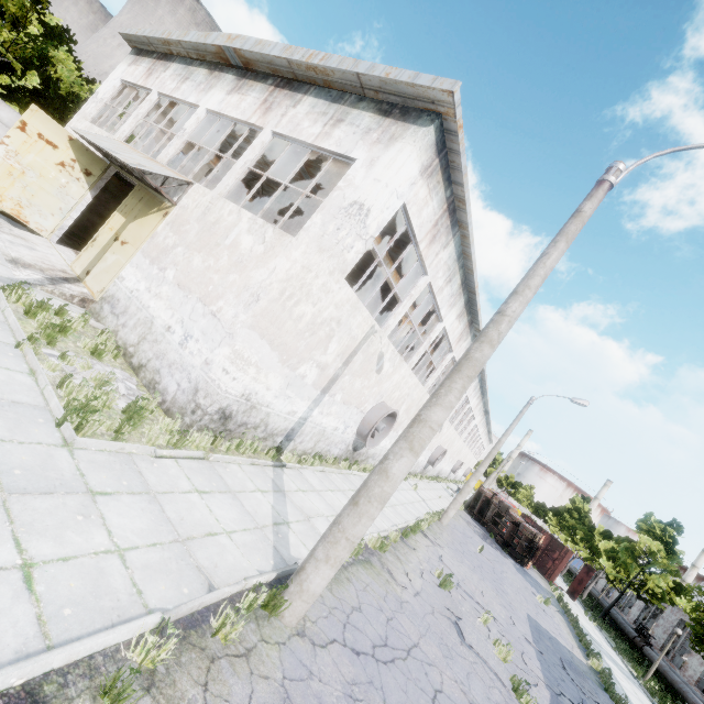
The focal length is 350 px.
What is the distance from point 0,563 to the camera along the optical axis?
3.39 meters

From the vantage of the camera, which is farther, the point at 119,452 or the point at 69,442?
the point at 119,452

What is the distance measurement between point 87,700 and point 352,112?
12.0m

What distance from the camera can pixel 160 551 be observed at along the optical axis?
4.81 metres

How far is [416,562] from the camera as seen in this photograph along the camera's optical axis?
1137 cm

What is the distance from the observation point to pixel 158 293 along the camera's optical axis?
1022cm

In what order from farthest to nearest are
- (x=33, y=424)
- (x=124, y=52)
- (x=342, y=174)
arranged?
(x=124, y=52)
(x=342, y=174)
(x=33, y=424)

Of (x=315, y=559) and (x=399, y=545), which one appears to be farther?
(x=399, y=545)

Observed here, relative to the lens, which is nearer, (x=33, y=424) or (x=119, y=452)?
(x=33, y=424)

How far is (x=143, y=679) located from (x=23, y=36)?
93.7 feet

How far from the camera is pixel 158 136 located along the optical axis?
247 ft

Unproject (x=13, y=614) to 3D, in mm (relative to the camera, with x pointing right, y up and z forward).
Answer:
(-2994, -2322, 3115)

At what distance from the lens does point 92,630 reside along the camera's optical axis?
342 cm

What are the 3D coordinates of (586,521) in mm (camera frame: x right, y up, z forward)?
(34193, -24744, 51250)

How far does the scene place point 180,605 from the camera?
4.12 m

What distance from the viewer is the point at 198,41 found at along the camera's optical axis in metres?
13.6

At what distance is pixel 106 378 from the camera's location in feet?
25.0

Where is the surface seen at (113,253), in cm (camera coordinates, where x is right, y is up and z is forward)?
(-799, 330, 1180)

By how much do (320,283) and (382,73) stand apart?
5.62 meters

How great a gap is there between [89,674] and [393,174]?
953 centimetres

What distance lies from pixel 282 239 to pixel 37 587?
7.83 metres

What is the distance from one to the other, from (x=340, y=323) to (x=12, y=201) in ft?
45.3

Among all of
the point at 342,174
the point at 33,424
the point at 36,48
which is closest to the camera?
the point at 33,424
